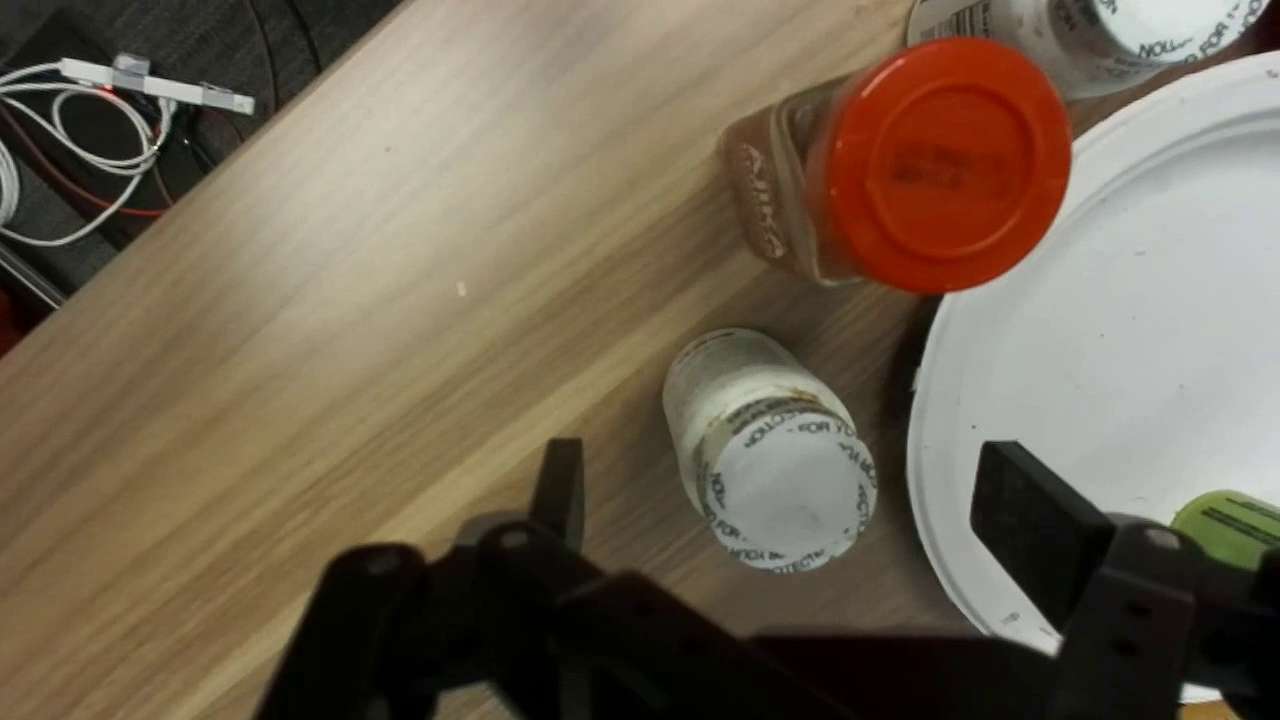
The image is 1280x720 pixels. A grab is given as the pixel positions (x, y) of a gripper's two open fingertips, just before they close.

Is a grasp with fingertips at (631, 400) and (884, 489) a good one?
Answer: Yes

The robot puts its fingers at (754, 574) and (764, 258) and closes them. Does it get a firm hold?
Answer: No

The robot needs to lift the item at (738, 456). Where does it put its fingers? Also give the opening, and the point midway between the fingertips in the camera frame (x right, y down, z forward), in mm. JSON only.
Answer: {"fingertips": [[650, 506], [874, 383]], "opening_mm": 67, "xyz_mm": [31, 22, 193]}

